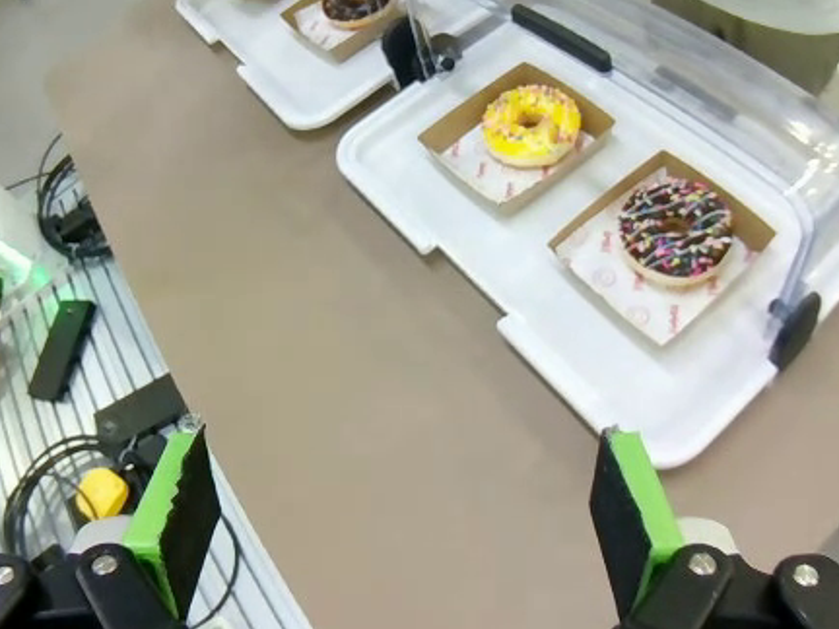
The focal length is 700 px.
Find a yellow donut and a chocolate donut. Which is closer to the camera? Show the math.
Yellow donut: at (533, 125), depth ≈ 64.5 cm
Chocolate donut: at (674, 222), depth ≈ 52.2 cm
Compare the depths: 52.2 < 64.5
Closer to the camera: chocolate donut
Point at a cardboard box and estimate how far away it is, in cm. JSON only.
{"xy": [502, 187], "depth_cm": 62.7}
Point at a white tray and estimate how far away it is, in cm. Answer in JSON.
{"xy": [678, 393], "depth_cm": 47.7}
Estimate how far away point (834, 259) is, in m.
0.476
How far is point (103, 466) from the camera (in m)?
0.772
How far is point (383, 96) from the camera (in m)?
0.764
